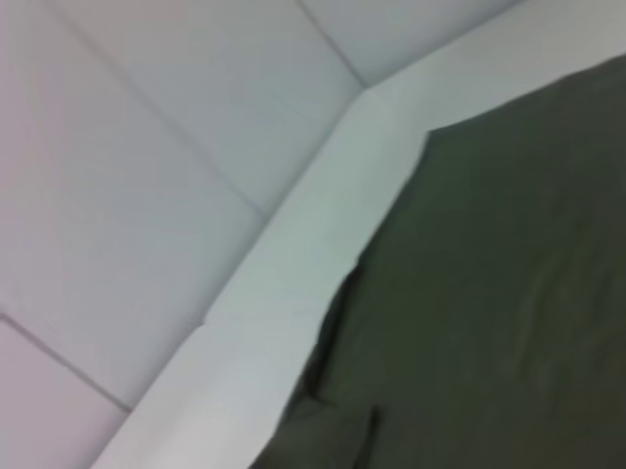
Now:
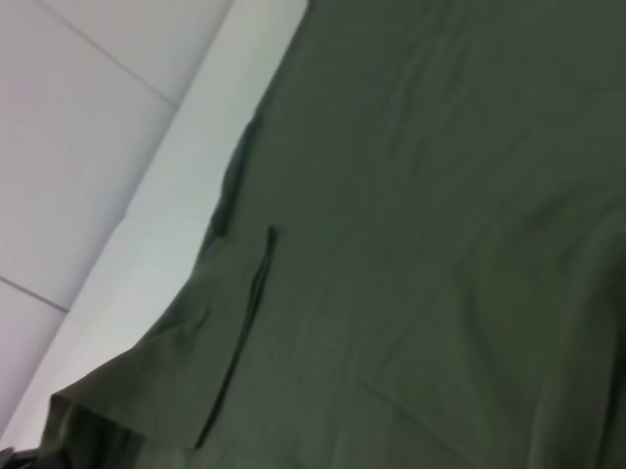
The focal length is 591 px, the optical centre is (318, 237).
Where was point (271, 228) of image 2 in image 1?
[375, 409]
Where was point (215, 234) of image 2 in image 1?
[306, 390]
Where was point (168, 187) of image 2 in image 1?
[252, 307]
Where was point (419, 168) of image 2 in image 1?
[567, 402]
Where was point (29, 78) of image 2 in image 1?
[138, 179]
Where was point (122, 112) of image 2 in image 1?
[216, 219]
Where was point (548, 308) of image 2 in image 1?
out of view
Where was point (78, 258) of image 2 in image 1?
[148, 360]
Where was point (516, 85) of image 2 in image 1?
out of view
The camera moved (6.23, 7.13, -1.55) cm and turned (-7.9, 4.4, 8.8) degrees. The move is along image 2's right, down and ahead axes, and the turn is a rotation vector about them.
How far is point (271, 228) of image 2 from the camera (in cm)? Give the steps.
Match in image 1: (375, 409)
Lens distortion: small
With the camera's turn undone = (375, 409) rotated by (7.9, -4.4, -8.8) degrees = (347, 316)
Disparity in y = 316 - 228 = 88 px
Pixels from centre = 316 - 237 = 79 px
Depth = (focal length * move down - pixels from centre * move ahead) / disparity = (591 * 7.13 - 79 * (-1.55)) / 88 = (4213.83 - (-122.45)) / 88 = 4336.28 / 88 = 49.3 cm
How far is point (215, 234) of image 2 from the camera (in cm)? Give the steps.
Match in image 1: (306, 390)
Lens distortion: small
With the camera's turn undone = (306, 390) rotated by (7.9, -4.4, -8.8) degrees = (278, 310)
Disparity in y = 310 - 234 = 76 px
Pixels from centre = 310 - 237 = 73 px
Depth = (focal length * move down - pixels from centre * move ahead) / disparity = (591 * 7.13 - 73 * (-1.55)) / 76 = (4213.83 - (-113.15)) / 76 = 4326.98 / 76 = 56.9 cm
